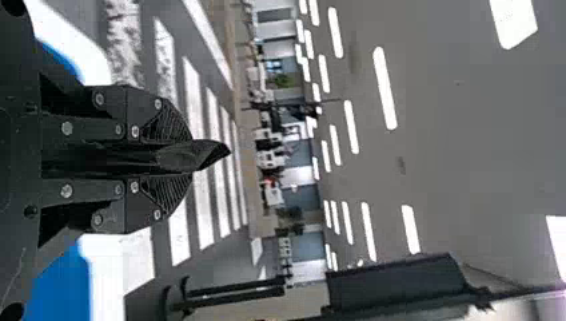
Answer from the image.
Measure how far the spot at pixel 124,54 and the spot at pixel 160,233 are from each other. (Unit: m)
It's about 1.32 m.

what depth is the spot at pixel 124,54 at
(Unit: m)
Approximately 2.01 m.

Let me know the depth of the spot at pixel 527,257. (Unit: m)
Looks like 2.08 m.

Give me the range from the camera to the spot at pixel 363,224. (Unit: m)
Its depth is about 6.62 m.

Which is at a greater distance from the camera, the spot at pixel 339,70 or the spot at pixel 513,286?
The spot at pixel 339,70, it's more distant.

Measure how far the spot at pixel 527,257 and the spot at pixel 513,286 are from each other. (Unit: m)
Close to 0.32 m.

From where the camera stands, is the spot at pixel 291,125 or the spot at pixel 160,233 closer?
The spot at pixel 160,233 is closer.

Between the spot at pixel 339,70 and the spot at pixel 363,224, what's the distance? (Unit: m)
3.63 m or so.

